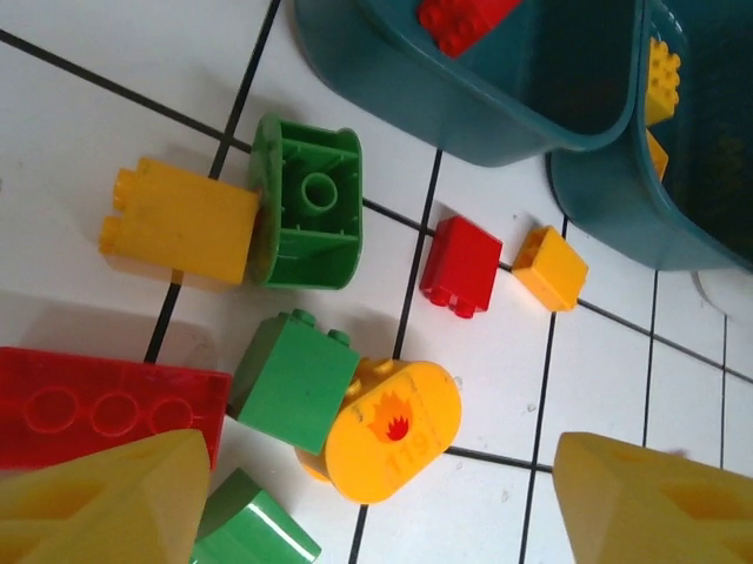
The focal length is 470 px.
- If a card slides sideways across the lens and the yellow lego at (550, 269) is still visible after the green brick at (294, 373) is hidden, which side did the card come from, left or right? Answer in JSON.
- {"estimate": "left"}
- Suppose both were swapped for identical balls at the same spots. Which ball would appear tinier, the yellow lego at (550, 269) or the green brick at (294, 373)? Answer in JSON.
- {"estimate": "the yellow lego"}
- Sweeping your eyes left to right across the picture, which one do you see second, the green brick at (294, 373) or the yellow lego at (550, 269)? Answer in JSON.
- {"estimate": "the yellow lego"}
